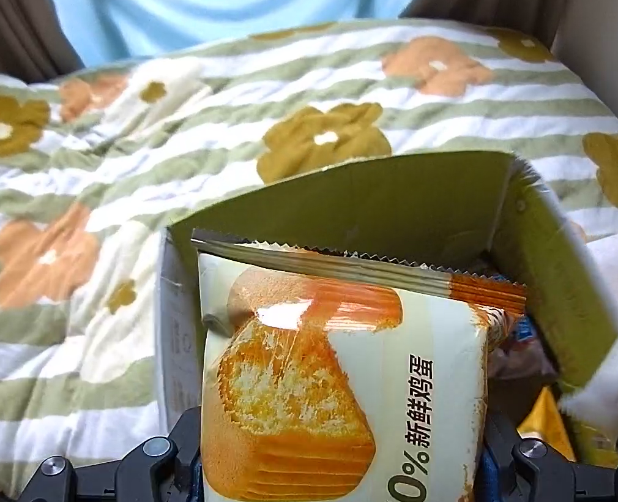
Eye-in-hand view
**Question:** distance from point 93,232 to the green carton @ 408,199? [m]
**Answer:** 0.59 m

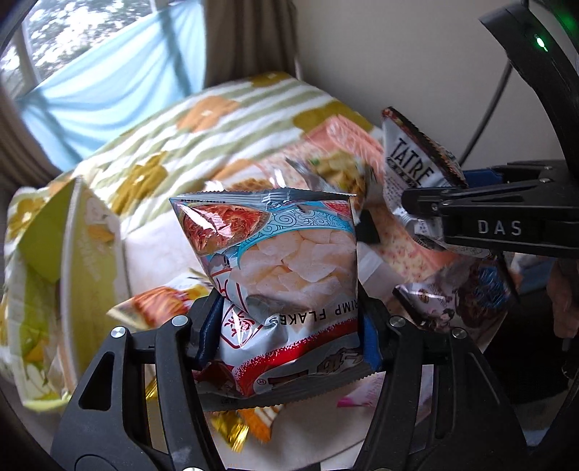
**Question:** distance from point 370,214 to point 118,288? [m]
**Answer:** 0.36 m

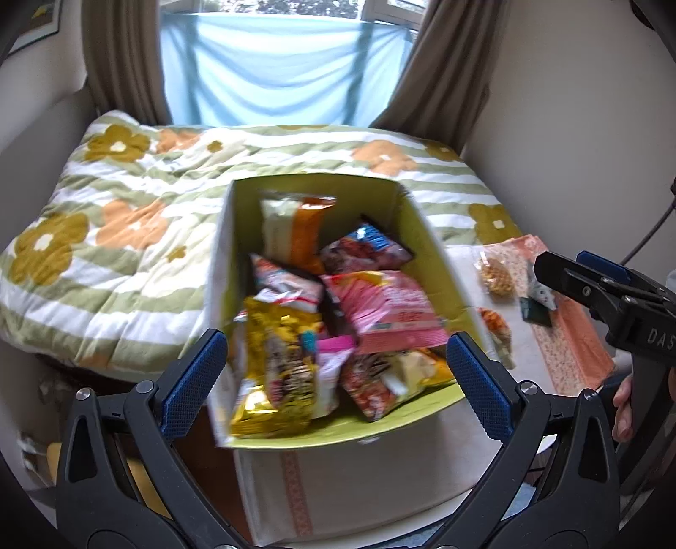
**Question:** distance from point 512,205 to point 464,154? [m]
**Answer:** 0.47 m

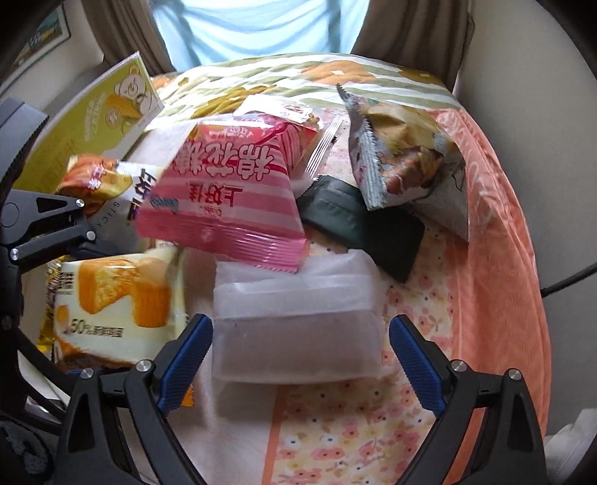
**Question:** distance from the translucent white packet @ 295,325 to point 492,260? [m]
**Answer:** 0.13 m

